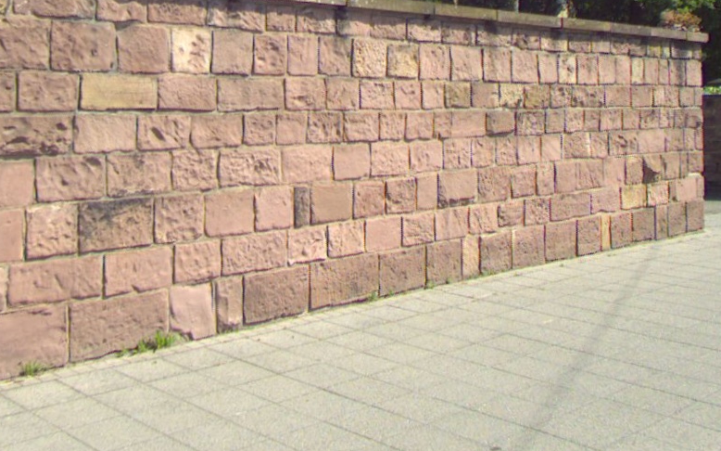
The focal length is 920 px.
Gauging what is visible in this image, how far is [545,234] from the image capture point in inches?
303

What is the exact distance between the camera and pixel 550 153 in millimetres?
7730

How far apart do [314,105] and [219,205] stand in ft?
3.09

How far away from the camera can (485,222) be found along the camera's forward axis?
23.3ft

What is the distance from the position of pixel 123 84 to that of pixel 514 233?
3.75 meters

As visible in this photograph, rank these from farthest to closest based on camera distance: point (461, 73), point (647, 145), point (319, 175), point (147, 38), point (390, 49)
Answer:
1. point (647, 145)
2. point (461, 73)
3. point (390, 49)
4. point (319, 175)
5. point (147, 38)

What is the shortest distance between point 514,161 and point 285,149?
2.44 metres

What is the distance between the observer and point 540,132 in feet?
25.0

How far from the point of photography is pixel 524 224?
7.50 m

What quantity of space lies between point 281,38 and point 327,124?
2.09ft

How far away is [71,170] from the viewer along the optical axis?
4473 mm

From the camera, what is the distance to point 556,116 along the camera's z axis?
7.80 meters

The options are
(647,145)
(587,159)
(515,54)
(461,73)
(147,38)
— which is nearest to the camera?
(147,38)

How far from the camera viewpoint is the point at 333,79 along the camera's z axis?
19.1ft

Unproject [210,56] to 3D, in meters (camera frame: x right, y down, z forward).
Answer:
(-0.84, -0.91, 5.07)

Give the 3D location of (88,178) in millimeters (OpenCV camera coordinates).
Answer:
(-1373, -216, 4535)

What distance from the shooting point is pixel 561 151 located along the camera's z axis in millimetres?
7853

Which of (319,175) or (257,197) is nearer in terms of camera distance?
(257,197)

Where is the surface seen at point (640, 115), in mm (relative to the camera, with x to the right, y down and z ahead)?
(2568, -1005, 8862)

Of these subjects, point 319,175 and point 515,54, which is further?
point 515,54

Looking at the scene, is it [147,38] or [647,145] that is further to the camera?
[647,145]

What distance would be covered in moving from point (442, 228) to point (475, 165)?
23.0 inches

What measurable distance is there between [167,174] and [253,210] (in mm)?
641
